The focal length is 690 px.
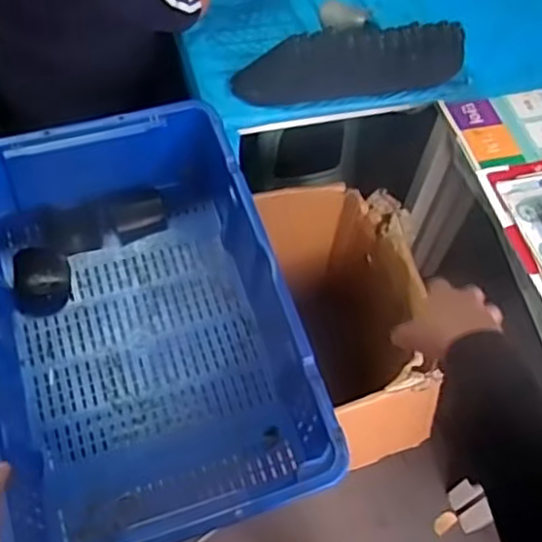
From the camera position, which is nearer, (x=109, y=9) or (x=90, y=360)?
(x=90, y=360)

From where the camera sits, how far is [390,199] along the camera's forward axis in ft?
4.411

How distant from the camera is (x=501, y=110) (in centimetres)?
127.7

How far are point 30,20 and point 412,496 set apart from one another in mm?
1359

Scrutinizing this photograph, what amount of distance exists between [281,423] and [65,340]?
1.217ft

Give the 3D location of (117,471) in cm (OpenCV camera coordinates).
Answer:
(-22.3, 29.1, 101.3)

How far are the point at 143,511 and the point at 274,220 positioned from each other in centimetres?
69.5

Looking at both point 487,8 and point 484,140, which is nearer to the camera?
point 484,140

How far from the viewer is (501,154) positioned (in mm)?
1172

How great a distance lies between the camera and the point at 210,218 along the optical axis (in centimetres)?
123.0

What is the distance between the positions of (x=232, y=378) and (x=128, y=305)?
21.6cm

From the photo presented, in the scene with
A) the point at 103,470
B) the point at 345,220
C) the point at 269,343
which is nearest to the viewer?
the point at 103,470

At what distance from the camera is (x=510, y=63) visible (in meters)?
1.375

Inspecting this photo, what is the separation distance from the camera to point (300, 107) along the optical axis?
123.1 cm

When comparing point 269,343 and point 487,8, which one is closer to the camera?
point 269,343

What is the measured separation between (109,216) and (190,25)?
1.324ft

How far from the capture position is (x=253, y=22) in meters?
1.339

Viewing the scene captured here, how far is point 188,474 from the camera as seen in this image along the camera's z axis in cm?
102.4

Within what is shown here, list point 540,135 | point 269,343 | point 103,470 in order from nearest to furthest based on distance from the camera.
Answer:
1. point 103,470
2. point 269,343
3. point 540,135

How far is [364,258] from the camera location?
1417 millimetres

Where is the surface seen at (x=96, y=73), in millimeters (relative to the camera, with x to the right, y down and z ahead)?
(-345, -391, 1367)

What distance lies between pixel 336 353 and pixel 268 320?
0.432 metres

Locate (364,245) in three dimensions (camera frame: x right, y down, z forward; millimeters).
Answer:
(189, -51, 1402)
